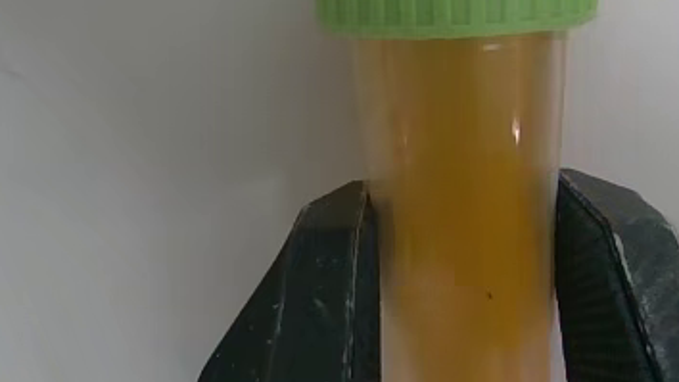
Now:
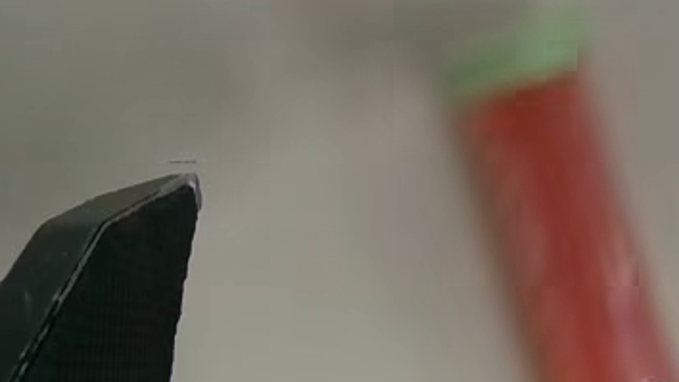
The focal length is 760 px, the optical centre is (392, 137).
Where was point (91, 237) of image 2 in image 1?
on the gripper
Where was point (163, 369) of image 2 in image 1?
on the gripper
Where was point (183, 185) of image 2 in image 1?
on the gripper
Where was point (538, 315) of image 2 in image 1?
out of view
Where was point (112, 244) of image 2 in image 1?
on the gripper
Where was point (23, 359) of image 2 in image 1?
on the gripper
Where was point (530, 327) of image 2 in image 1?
out of view
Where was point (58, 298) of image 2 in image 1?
on the gripper
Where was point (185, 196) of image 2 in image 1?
on the gripper
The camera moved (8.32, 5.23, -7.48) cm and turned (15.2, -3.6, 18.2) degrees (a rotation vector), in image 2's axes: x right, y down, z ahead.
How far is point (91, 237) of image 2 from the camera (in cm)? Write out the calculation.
In image 1: it moves with the camera, so can't triangulate
Depth by eye: about 7.1 cm
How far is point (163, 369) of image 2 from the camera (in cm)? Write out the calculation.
In image 1: it moves with the camera, so can't triangulate
Depth by eye: about 8.6 cm
